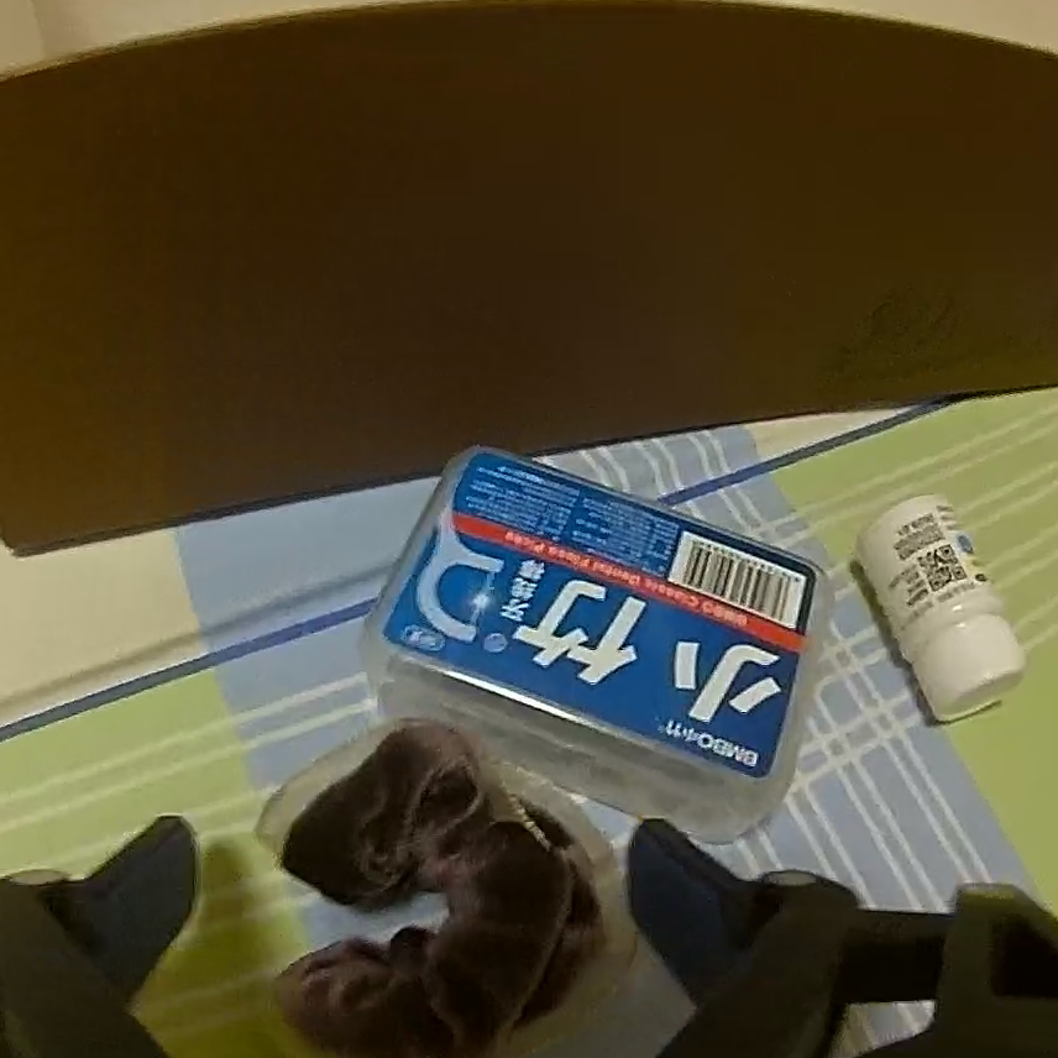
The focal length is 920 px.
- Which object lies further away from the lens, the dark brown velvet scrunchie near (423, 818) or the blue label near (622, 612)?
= blue label
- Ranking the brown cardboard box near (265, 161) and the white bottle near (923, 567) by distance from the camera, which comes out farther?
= white bottle
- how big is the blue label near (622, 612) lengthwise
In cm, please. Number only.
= 7.5
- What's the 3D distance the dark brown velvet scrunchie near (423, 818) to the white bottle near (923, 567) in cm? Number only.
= 12.5
